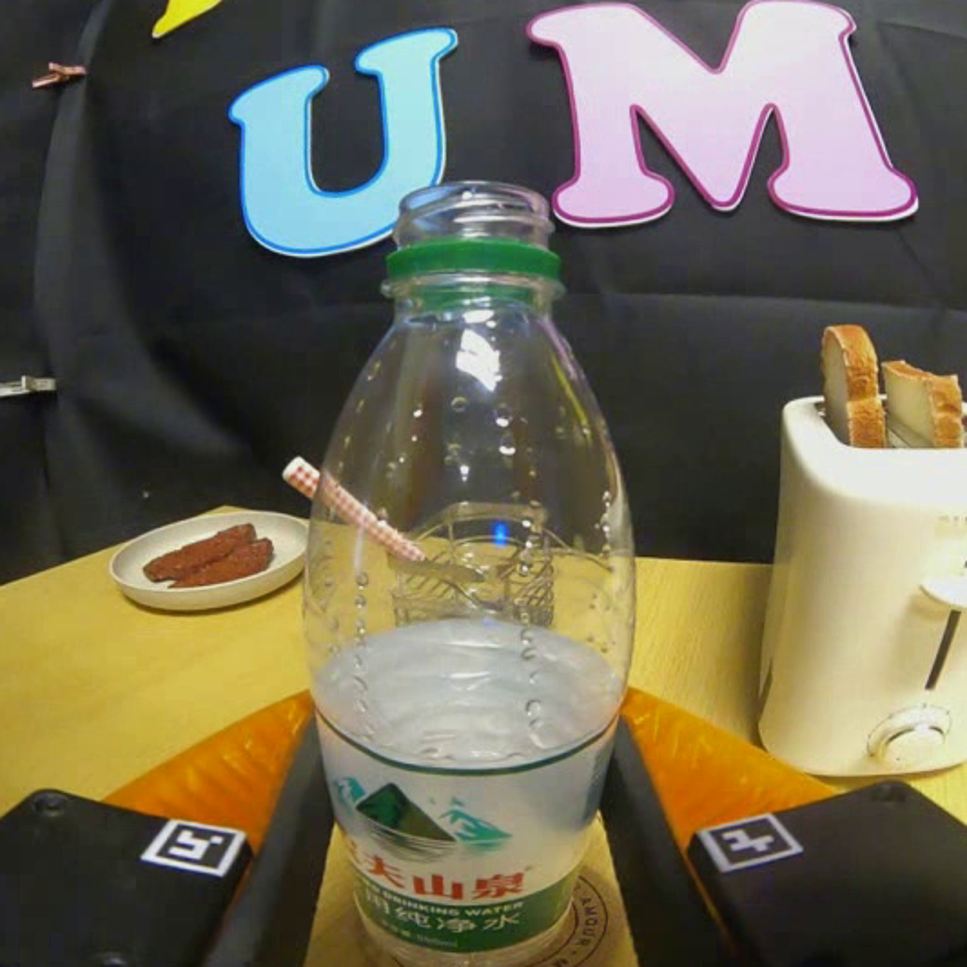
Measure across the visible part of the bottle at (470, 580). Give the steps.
Actual size ≈ 6.1 cm
Edge pixels: (304, 574), (633, 586)
Size in pixels = √((633 - 304)² + (586 - 574)²) = 329 px
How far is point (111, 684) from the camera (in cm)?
32.2
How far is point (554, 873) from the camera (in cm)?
10.1
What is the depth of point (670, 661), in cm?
31.1
